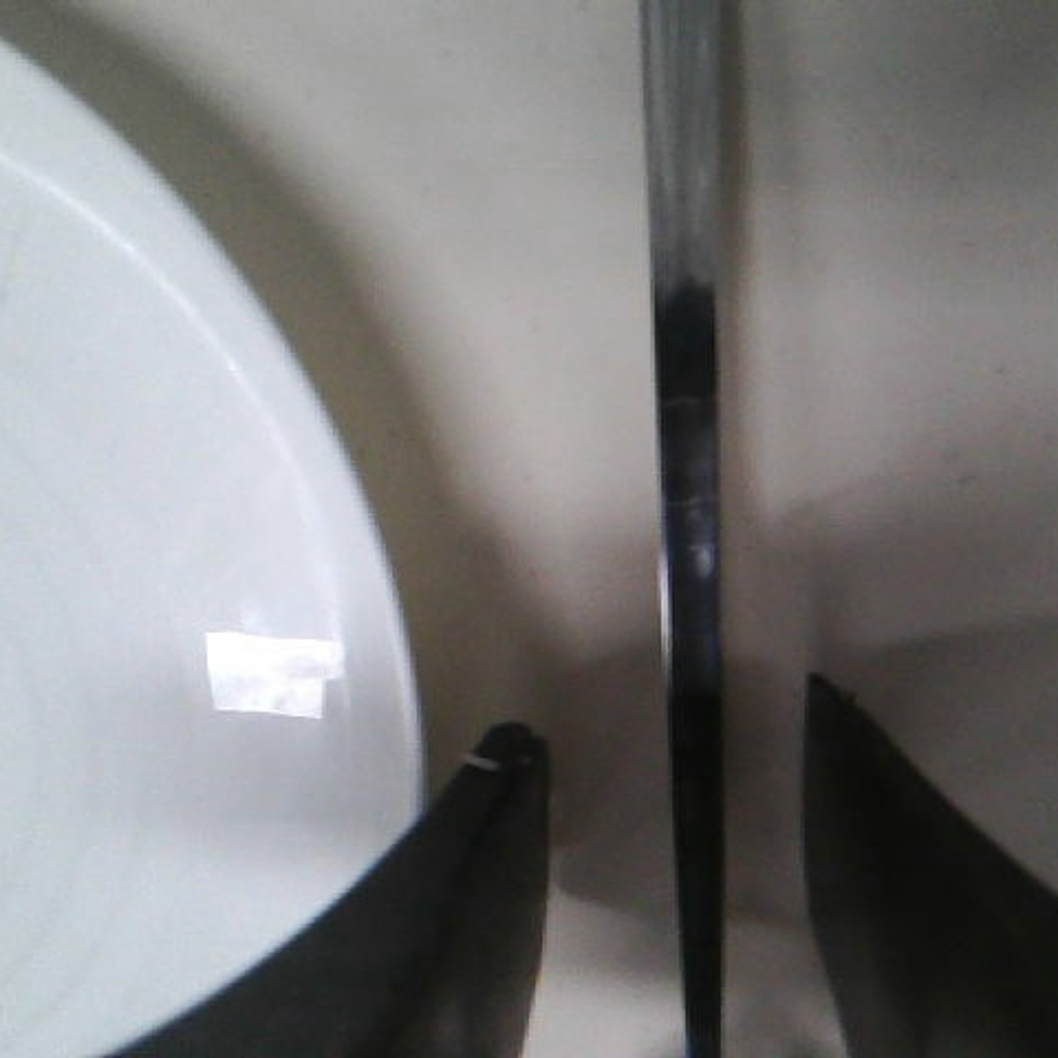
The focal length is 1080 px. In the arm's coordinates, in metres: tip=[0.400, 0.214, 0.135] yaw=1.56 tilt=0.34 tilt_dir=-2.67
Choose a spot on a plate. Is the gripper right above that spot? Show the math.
Plate: pixel (195, 750)
Where the gripper would land: (705, 764)
Offset right in the image: about -0.062 m
Offset up in the image: about 0.002 m
Image right, in the arm's axes = (cos(yaw), sin(yaw)) = (cos(1.56), sin(1.56)) = (0.011, 1.000)
Image up, in the arm's axes = (-sin(yaw), cos(yaw)) = (-1.000, 0.011)
Move = offset right * image right + offset up * image up = -0.062 * (0.011, 1.000) + 0.002 * (-1.000, 0.011) = (-0.003, -0.062) m
New position = tip + move = (0.400, 0.214) + (-0.003, -0.062) = (0.397, 0.152) m
Length of the move = sqrt((-0.003)^2 + (-0.062)^2) = 0.062 m
Lined up (within 0.02 m)? 0.062 >= 0.02, so no
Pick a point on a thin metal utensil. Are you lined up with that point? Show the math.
Thin metal utensil: pixel (679, 446)
Where the gripper would land: (705, 764)
Offset right in the image: about -0.002 m
Offset up in the image: about 0.038 m
Image right, in the arm's axes = (cos(yaw), sin(yaw)) = (cos(1.56), sin(1.56)) = (0.011, 1.000)
Image up, in the arm's axes = (-sin(yaw), cos(yaw)) = (-1.000, 0.011)
Move = offset right * image right + offset up * image up = -0.002 * (0.011, 1.000) + 0.038 * (-1.000, 0.011) = (-0.038, -0.002) m
New position = tip + move = (0.400, 0.214) + (-0.038, -0.002) = (0.362, 0.212) m
Length of the move = sqrt((-0.038)^2 + (-0.002)^2) = 0.038 m
Lined up (within 0.02 m)? 0.038 >= 0.02, so no
